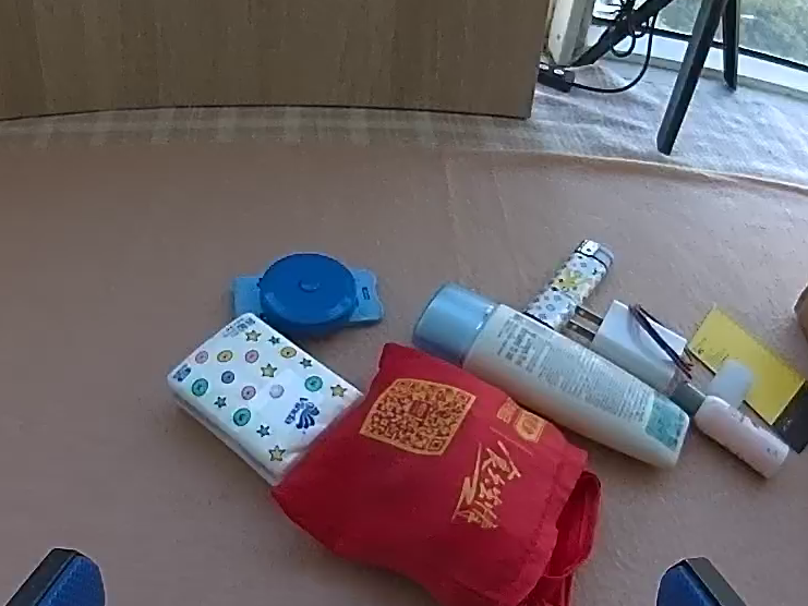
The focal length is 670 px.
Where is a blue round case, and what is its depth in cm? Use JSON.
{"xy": [309, 294], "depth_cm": 33.5}
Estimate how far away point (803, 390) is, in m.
0.343
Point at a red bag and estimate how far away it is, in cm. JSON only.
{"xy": [445, 477], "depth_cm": 24.7}
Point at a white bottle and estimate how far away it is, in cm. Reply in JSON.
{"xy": [570, 379], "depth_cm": 30.6}
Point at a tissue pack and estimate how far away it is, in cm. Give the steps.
Position in the image: (260, 392)
Opposite edges: (215, 435), (299, 348)
Size in pixels = sqrt((299 - 215)^2 + (435 - 348)^2) = 121 px
True size: about 5.5 cm
Distance from the camera = focal length * true size / size in pixels = 670 * 5.5 / 121 = 30.5 cm
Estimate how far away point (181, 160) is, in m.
0.430
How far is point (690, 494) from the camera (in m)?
0.302
